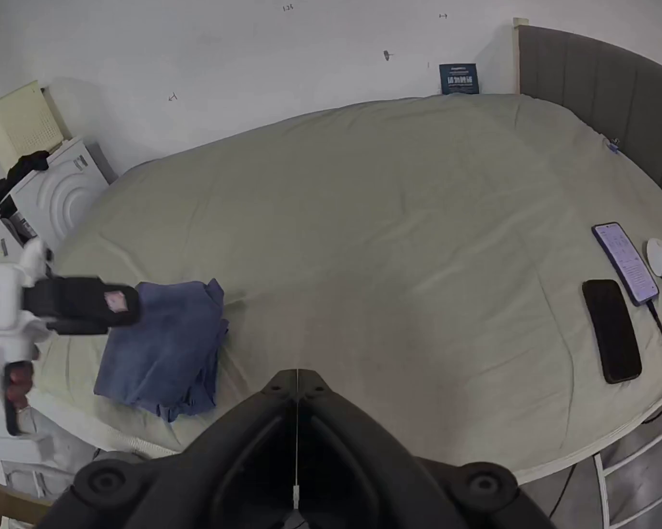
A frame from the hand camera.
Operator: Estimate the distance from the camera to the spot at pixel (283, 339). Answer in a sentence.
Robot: The z-distance from the camera to the spot at pixel (283, 339) is 0.33 meters.
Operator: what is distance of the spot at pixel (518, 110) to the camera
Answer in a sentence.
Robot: The spot at pixel (518, 110) appears at a camera distance of 0.66 meters.
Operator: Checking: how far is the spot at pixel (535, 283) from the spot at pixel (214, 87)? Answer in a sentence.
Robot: The spot at pixel (535, 283) and the spot at pixel (214, 87) are 1.29 meters apart.
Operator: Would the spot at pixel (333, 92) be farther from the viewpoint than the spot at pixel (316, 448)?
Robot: Yes.
